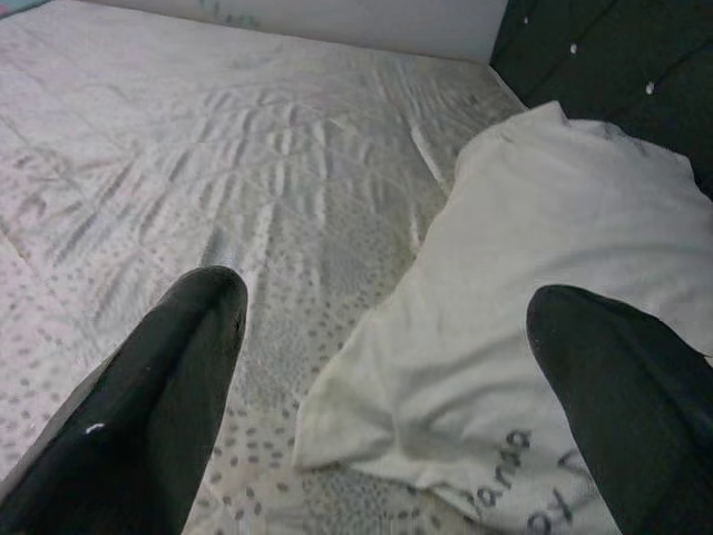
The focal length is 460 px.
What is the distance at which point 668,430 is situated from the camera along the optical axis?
6.2 centimetres

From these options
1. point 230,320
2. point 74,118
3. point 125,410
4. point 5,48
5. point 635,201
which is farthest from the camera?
point 5,48

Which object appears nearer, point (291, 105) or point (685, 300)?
point (685, 300)

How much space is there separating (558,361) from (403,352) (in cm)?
26.4

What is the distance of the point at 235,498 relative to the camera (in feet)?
1.105

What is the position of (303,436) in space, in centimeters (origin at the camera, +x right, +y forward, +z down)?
(-4.7, 36.3, 13.4)

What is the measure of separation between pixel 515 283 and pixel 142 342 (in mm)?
333

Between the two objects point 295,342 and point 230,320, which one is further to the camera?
point 295,342

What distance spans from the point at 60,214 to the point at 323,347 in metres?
0.369

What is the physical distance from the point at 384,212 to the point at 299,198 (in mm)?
128

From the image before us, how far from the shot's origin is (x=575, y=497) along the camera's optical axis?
30.0cm

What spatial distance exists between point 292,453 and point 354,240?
30.9 cm

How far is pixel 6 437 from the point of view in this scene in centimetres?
34.3

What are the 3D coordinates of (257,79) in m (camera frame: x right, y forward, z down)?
(-0.231, 0.997, -0.418)

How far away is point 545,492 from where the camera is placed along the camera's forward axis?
309mm

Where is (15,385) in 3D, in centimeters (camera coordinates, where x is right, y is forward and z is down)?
(-28.8, 37.5, 9.6)

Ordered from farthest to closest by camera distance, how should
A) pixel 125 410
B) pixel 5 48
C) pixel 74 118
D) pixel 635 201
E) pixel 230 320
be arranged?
pixel 5 48
pixel 74 118
pixel 635 201
pixel 230 320
pixel 125 410

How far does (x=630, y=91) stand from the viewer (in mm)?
787

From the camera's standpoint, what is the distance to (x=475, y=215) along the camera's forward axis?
461mm

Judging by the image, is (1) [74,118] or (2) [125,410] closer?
(2) [125,410]

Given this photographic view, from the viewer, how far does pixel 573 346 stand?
88 mm

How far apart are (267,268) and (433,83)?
33.33 inches

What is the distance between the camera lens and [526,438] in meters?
0.314
